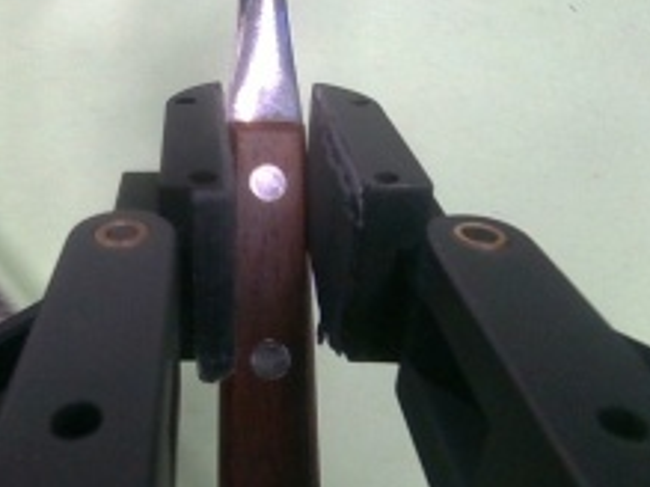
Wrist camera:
lens-to-spot at (639,313) distance = 7.9 inches.
real distance the brown wooden handle at (271,337) to the spot at (511,191) = 4.6 inches.
measured depth of the brown wooden handle at (271,337) = 3.8 inches.
range the spot at (506,152) to the spot at (639,313) = 2.3 inches.
the spot at (511,191) z-depth = 7.6 inches.
Euclidean the spot at (482,1)–the spot at (491,334) = 6.3 inches.
larger camera distance the spot at (506,152) or the spot at (491,334) = The spot at (506,152).
depth to the spot at (630,185) = 8.1 inches.
